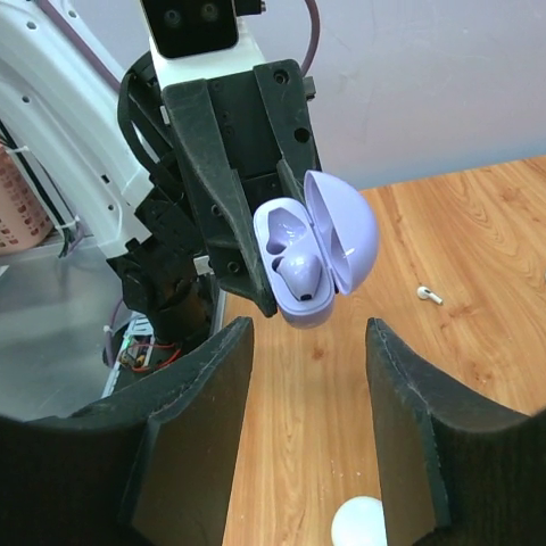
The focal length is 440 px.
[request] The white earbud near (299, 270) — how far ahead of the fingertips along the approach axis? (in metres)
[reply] Around 0.011 metres
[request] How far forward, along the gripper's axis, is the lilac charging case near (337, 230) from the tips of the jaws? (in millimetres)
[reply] Around 18 millimetres
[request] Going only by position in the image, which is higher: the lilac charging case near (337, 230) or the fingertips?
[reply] The lilac charging case near (337, 230)
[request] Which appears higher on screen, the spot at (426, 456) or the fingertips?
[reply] The fingertips
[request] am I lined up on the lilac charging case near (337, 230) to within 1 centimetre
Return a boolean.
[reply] False
